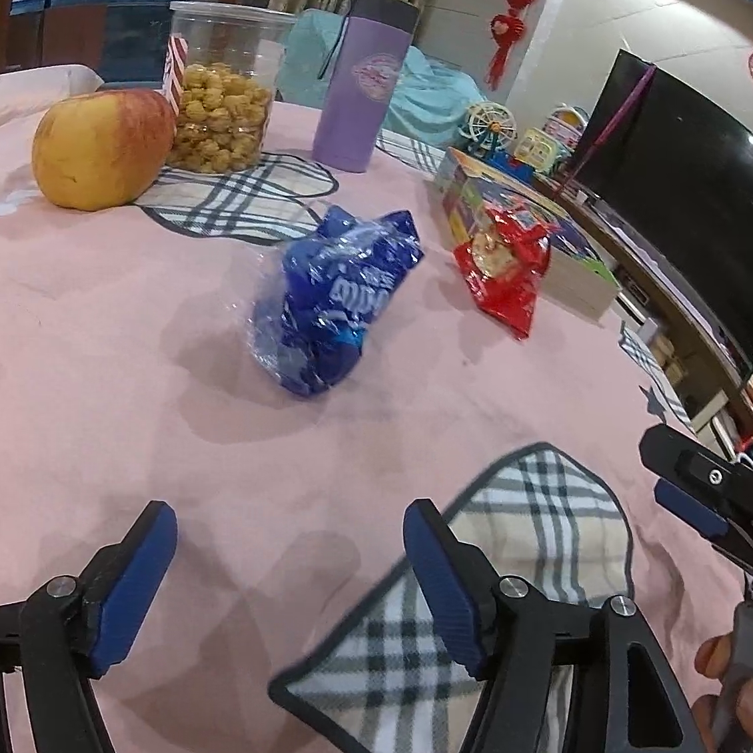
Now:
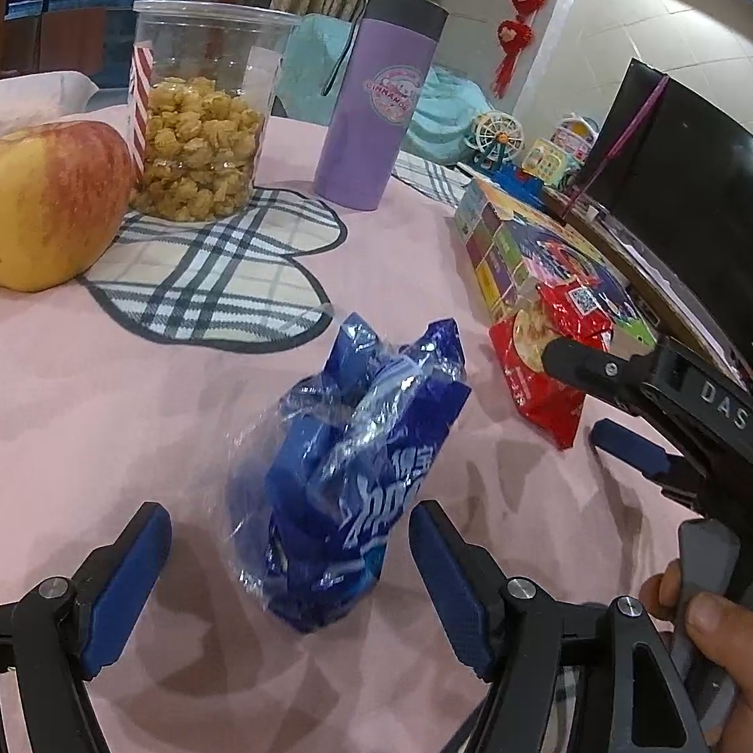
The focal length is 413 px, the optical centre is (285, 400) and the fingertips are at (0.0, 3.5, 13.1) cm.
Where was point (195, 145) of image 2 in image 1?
[218, 113]
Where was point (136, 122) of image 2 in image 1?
[172, 94]
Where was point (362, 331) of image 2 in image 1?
[344, 215]
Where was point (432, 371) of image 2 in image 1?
[391, 233]
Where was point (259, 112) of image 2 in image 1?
[268, 90]
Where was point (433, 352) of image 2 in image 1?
[392, 227]
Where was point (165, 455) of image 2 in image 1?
[206, 293]
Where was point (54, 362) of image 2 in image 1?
[119, 245]
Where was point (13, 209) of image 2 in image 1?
[91, 141]
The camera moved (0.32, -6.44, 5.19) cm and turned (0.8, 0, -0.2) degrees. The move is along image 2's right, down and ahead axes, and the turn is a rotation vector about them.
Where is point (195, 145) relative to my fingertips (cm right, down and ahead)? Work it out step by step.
In image 1: (218, 113)
Lens distortion: too large to triangulate
Depth: about 20.7 cm
Right of the camera: about -5.3 cm
Down from the camera: about -15.2 cm
Offset = (right, down, depth) - fingertips = (-5.3, -15.2, 20.7) - (0.0, 3.5, 13.1) = (-5.3, -18.7, 7.6) cm
Between the fingers? no
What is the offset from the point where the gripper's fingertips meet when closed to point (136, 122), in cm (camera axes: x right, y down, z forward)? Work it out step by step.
In image 1: (172, 94)
Lens distortion: significant, but it mostly cancels in the depth
With the camera's turn undone = (172, 94) rotated by (-0.8, 0, 0.2) degrees = (174, 102)
Disparity in x = 174 - 136 = 38 px
Pixels from centre = 174 - 285 = -111 px
Depth = (focal length * move right - pixels from centre * move ahead) / disparity = (413 * 0.32 - (-111) * 5.19) / 38 = (132.16 - (-576.09)) / 38 = 708.25 / 38 = 18.6 cm
Right of the camera: about -8.5 cm
Down from the camera: about -16.0 cm
Offset = (right, down, depth) - fingertips = (-8.5, -16.0, 18.6) - (0.0, 3.5, 13.1) = (-8.5, -19.5, 5.5) cm
Between the fingers? no
